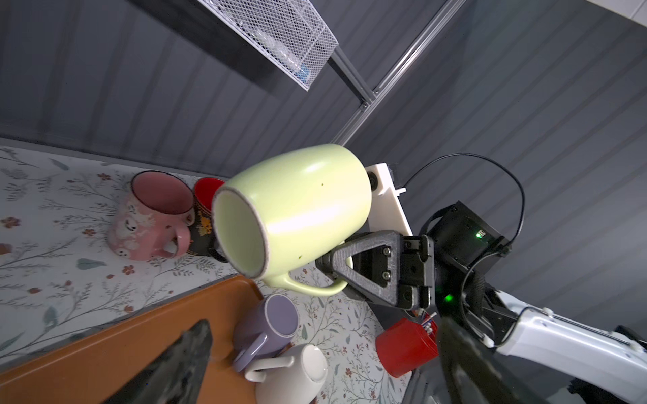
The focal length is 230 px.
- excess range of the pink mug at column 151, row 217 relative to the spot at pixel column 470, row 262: 6.3 centimeters.
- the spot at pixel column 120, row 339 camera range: 29.4 centimeters.
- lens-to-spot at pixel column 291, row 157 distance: 15.2 centimeters.
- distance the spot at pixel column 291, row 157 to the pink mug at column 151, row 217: 28.9 centimeters.
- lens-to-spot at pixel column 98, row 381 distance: 25.9 centimeters.
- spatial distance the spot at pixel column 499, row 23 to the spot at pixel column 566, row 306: 72.4 centimeters.
